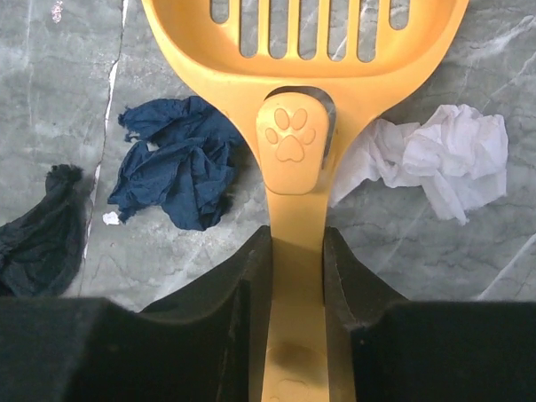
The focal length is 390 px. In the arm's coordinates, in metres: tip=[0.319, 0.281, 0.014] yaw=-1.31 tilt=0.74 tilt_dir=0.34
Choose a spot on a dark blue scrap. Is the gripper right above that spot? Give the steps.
Dark blue scrap: pixel (173, 166)
Going straight down, the gripper lands at: (298, 235)
Error right in the picture ≈ -0.041 m
Error up in the picture ≈ 0.028 m
Picture right, in the arm's axes = (cos(yaw), sin(yaw)) = (cos(-1.31), sin(-1.31)) = (0.258, -0.966)
Picture up, in the arm's axes = (-sin(yaw), cos(yaw)) = (0.966, 0.258)
Move = error right · picture right + error up · picture up = -0.041 · (0.258, -0.966) + 0.028 · (0.966, 0.258) = (0.016, 0.047) m
Target = tip + move = (0.319, 0.281) + (0.016, 0.047) = (0.335, 0.328) m
Distance to move = √(0.016² + 0.047²) = 0.050 m
Lined up (within 0.02 m)? 0.050 ≥ 0.02, so no
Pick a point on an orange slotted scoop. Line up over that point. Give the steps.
Orange slotted scoop: pixel (289, 145)
Going straight down, the gripper lands at: (298, 235)
Error right in the picture ≈ 0.002 m
Error up in the picture ≈ 0.035 m
Picture right, in the arm's axes = (cos(yaw), sin(yaw)) = (cos(-1.31), sin(-1.31)) = (0.258, -0.966)
Picture up, in the arm's axes = (-sin(yaw), cos(yaw)) = (0.966, 0.258)
Move = error right · picture right + error up · picture up = 0.002 · (0.258, -0.966) + 0.035 · (0.966, 0.258) = (0.034, 0.007) m
Target = tip + move = (0.319, 0.281) + (0.034, 0.007) = (0.353, 0.288) m
Distance to move = √(0.034² + 0.007²) = 0.035 m
Lined up to begin with (within 0.02 m)? 0.035 ≥ 0.02, so no
